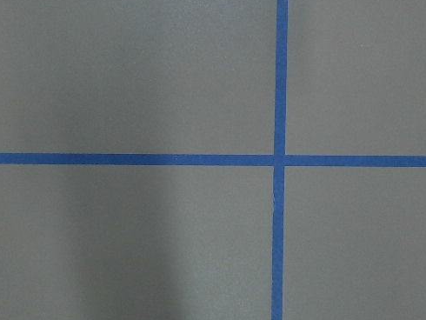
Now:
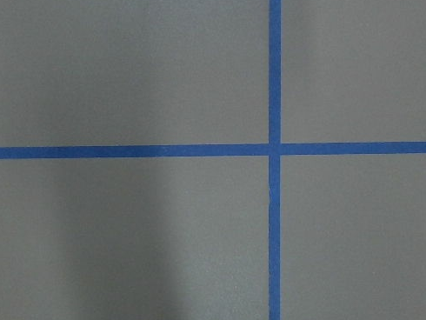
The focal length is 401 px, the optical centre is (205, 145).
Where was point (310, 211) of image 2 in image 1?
[313, 220]
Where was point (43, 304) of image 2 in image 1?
[54, 305]
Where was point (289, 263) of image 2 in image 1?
[292, 269]
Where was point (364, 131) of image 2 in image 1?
[365, 144]
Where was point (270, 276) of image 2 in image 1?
[274, 281]
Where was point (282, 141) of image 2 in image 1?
[286, 153]
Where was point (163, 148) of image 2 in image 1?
[173, 157]
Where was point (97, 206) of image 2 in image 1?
[109, 211]
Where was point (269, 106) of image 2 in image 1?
[275, 119]
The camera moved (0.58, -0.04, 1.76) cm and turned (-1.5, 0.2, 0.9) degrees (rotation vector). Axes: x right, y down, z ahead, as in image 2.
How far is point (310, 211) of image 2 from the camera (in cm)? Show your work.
Same point in image 1: (313, 220)
Lens distortion: small
Corrected for the turn = (313, 220) rotated by (1.5, -0.2, -0.9) degrees = (312, 207)
Shift in y = 207 - 211 = -4 px, too small to triangulate
Depth ~ 35.0 cm
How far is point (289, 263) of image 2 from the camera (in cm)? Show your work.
Same point in image 1: (292, 269)
Lens distortion: small
Corrected for the turn = (292, 269) rotated by (1.5, -0.2, -0.9) degrees = (292, 256)
Shift in y = 256 - 263 = -7 px, too small to triangulate
Depth ~ 35.3 cm
